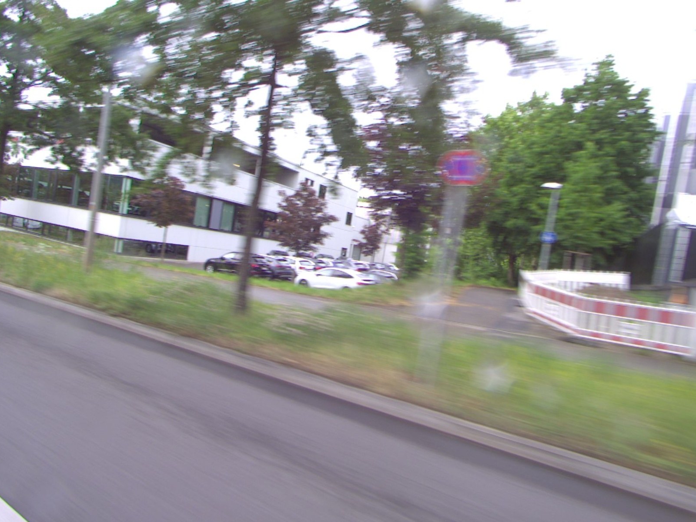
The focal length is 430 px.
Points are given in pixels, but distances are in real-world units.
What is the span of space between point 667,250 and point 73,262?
18131 mm

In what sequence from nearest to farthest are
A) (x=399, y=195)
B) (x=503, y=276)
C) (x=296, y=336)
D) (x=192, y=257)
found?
1. (x=296, y=336)
2. (x=399, y=195)
3. (x=192, y=257)
4. (x=503, y=276)

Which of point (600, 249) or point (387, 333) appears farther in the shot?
point (600, 249)

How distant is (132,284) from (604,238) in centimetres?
1943

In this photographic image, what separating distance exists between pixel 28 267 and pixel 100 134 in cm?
454

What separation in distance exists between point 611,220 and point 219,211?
1123 inches

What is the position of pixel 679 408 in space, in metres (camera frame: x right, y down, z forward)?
(3.77, 1.61, 4.80)

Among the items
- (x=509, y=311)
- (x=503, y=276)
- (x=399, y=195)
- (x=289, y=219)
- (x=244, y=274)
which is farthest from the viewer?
(x=503, y=276)

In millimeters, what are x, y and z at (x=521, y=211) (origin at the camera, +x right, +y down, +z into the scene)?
(8601, -2358, 21273)

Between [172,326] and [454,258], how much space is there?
18.3 m

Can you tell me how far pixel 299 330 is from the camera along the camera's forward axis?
656 cm

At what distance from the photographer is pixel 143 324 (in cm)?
736

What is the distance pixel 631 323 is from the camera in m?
11.1

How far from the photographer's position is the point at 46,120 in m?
15.6

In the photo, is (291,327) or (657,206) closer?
(291,327)

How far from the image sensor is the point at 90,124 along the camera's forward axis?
13.1 m

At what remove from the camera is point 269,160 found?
10237mm

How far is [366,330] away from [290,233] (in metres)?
20.3

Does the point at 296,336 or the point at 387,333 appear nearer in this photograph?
the point at 296,336

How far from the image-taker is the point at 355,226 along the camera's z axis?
6416 centimetres

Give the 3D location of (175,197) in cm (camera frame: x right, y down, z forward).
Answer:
(-892, -313, 2238)

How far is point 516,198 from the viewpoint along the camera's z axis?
832 inches

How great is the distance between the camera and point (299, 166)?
10.8 meters
